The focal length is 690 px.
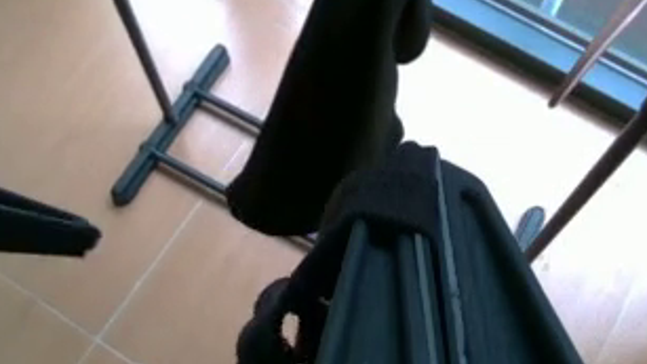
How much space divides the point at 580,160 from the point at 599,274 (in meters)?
0.24

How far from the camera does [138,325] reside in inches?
50.84

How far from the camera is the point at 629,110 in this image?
1.37 m

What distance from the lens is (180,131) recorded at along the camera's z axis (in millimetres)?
1435

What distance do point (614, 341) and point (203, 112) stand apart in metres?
0.93

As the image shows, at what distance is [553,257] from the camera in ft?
4.27

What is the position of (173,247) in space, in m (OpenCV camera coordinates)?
(-0.286, 0.128, 1.344)

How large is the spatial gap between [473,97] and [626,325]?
21.65 inches

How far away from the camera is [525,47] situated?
1417mm

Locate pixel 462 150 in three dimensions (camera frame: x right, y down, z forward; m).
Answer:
(0.286, -0.064, 1.392)

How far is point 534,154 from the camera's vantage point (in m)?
1.38

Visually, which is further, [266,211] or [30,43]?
[30,43]

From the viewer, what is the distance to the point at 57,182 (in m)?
1.40

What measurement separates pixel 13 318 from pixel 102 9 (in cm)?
68.8

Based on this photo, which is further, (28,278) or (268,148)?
(28,278)

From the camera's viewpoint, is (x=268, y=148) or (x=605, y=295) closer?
(x=268, y=148)

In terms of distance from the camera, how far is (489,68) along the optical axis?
1461 millimetres

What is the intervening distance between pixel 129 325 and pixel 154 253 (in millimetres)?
143

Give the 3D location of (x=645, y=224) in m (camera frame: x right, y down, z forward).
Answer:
(0.643, 0.084, 1.319)

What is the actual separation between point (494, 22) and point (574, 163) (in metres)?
0.34

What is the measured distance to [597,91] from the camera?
4.520 ft
